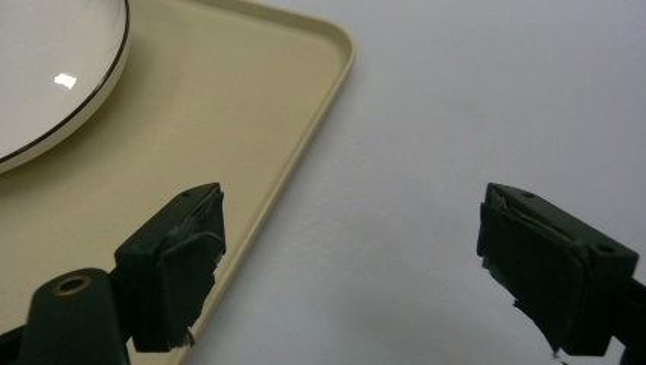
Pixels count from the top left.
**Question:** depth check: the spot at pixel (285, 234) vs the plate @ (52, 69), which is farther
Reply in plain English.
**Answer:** It's the plate @ (52, 69).

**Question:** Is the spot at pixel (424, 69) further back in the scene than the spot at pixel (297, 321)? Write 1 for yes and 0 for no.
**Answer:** 1

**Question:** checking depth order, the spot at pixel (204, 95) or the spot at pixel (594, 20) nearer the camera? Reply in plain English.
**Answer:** Closer: the spot at pixel (204, 95)

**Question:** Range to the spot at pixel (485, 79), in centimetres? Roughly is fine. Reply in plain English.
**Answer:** It's roughly 22 centimeters from the lens.

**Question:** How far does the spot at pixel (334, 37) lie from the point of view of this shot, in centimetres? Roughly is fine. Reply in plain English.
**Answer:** About 22 centimeters.

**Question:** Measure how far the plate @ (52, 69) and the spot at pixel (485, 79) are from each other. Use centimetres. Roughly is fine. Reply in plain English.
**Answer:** I'd say 29 centimeters.

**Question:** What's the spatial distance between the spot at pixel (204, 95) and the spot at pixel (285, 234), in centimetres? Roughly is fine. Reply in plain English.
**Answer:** ~11 centimeters

